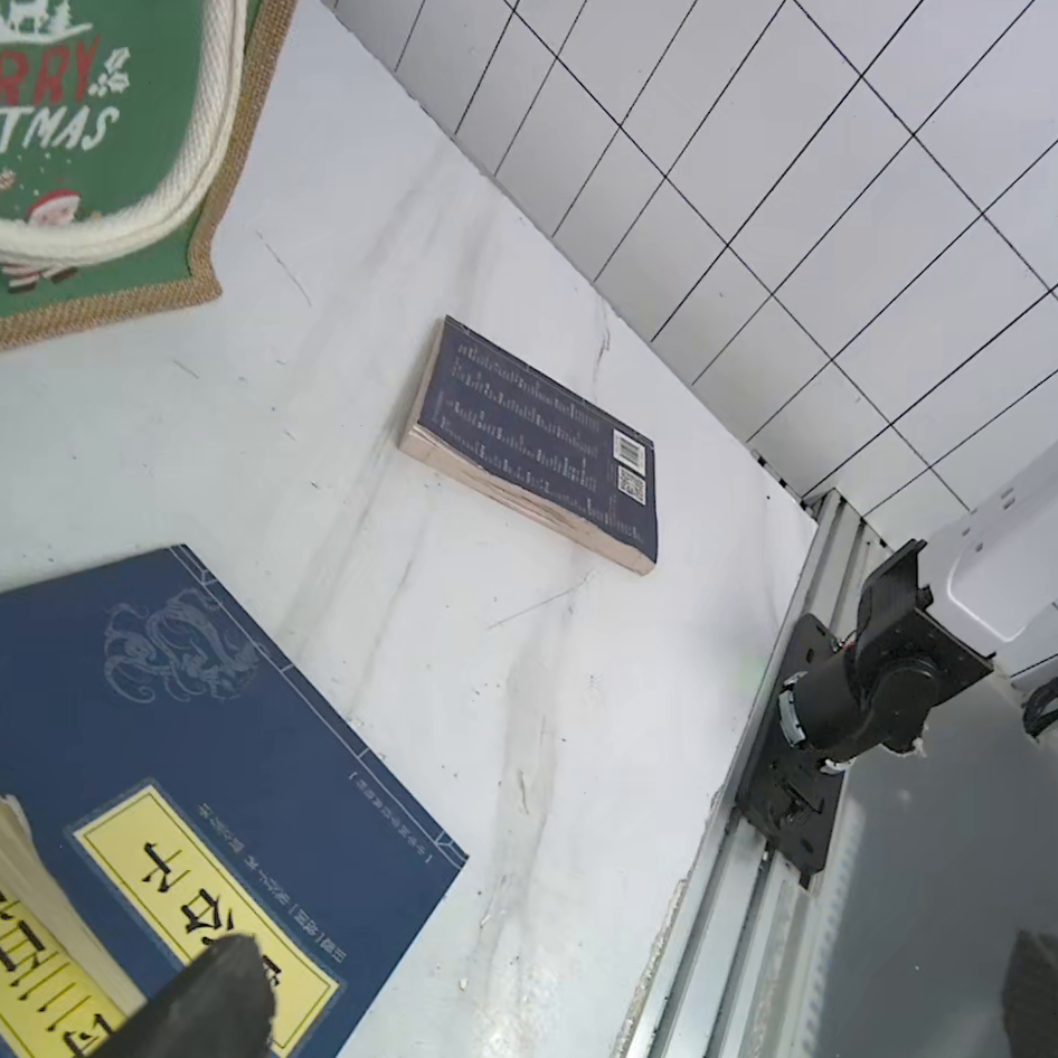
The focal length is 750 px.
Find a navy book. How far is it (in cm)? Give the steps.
Location: (216, 815)
Edge pixels: (4, 593), (373, 999)
Size in pixels = √((373 − 4)² + (999 − 593)²) = 549 px
Real size ≈ 18.1 cm
Distance = focal length × real size / size in pixels = 750 × 18.1 / 549 = 24.7 cm
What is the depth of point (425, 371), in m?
0.492
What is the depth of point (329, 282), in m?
0.491
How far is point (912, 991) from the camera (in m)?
0.479
